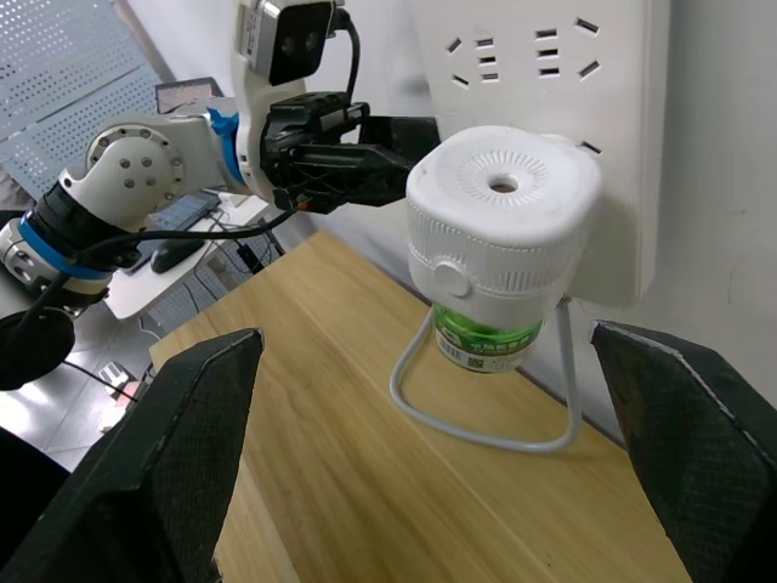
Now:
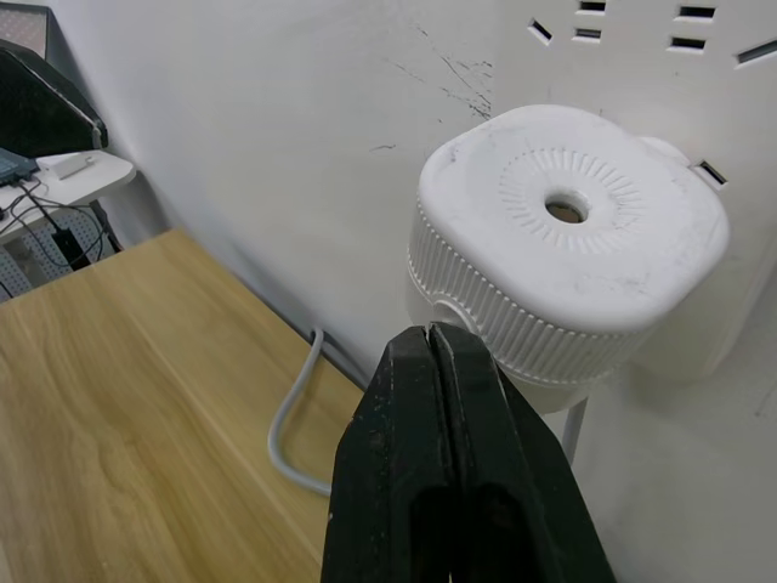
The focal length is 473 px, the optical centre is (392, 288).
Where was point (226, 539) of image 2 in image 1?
[376, 447]
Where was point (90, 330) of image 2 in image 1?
[271, 315]
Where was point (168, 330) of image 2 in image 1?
[323, 308]
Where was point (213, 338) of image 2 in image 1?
[355, 309]
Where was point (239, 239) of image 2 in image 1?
[367, 231]
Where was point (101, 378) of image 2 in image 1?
[282, 346]
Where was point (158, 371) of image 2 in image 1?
[319, 337]
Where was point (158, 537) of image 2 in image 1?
[331, 446]
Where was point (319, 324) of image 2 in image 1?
hidden
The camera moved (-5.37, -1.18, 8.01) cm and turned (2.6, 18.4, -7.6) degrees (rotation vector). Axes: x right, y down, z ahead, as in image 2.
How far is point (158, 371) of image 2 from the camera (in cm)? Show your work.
Same point in image 1: (319, 337)
Lens distortion: small
With the camera's turn undone = (319, 337) rotated by (-2.6, -18.4, 7.6) degrees = (140, 344)
Parallax in y = 344 − 371 = -27 px
Pixels from centre = 344 − 288 = 56 px
Depth = (focal length × move down − pixels from centre × move ahead) ÷ parallax = (473 × (-1.18) − 56 × 8.01) ÷ (-27) = (-558.14 − 448.56) ÷ (-27) = -1006.7 ÷ (-27) = 37.3 cm
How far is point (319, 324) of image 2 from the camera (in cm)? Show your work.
Same point in image 1: hidden, so can't triangulate
Estimated depth ≈ 42.9 cm
